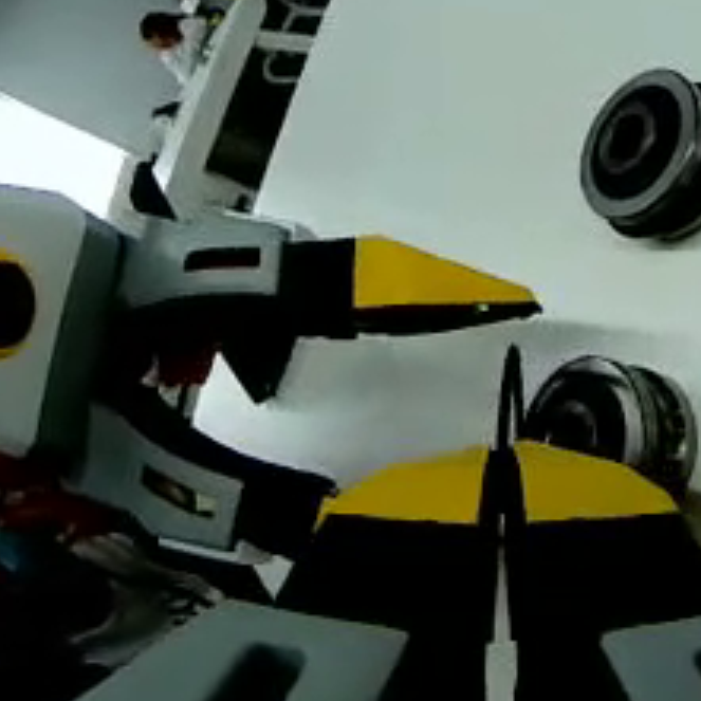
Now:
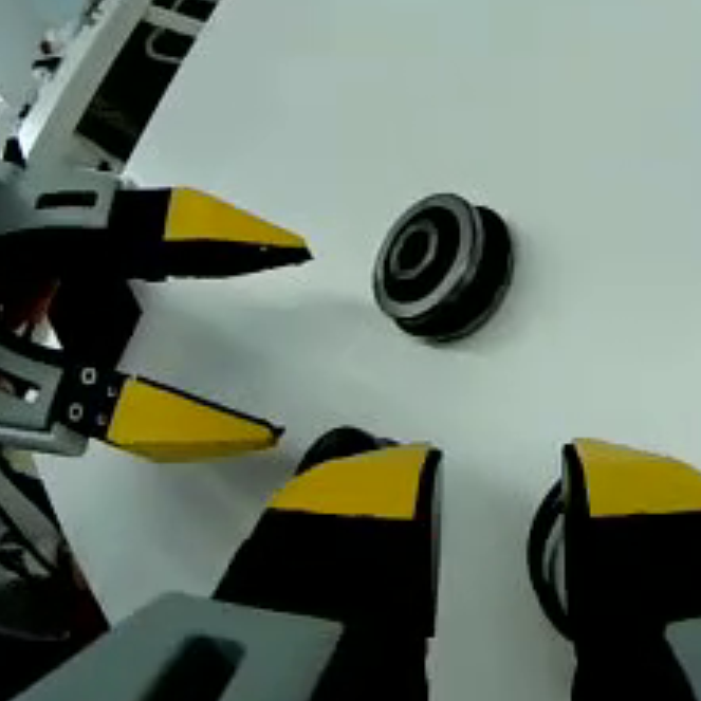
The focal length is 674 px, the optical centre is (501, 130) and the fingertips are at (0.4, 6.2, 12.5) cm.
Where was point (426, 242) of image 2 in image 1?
[641, 127]
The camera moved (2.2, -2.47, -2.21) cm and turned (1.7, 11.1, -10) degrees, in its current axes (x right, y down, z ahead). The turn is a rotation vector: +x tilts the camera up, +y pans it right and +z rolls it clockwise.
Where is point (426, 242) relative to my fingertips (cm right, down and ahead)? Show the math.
Same point in image 1: (641, 127)
Lens distortion: small
Corrected for the turn = (641, 127) rotated by (-1.7, -11.1, 10) degrees = (506, 159)
Disparity in y = 159 - 242 = -83 px
Pixels from centre = 159 - 130 = 29 px
Depth = (focal length * move down - pixels from centre * move ahead) / disparity = (674 * (-2.47) - 29 * (-2.21)) / (-83) = (-1664.78 - (-64.09)) / (-83) = -1600.69 / (-83) = 19.3 cm
Right of the camera = (x - centre x) * depth / focal length = (426 - 501) * 19.3 / 674 = -2.1 cm
Down from the camera = (y - centre y) * depth / focal length = (242 - 130) * 19.3 / 674 = 3.2 cm
From the fingertips = (right, down, depth) - fingertips = (-2.1, 3.2, 19.3) - (0.4, 6.2, 12.5) = (-2.5, -3.0, 6.8) cm
Between the fingers? no
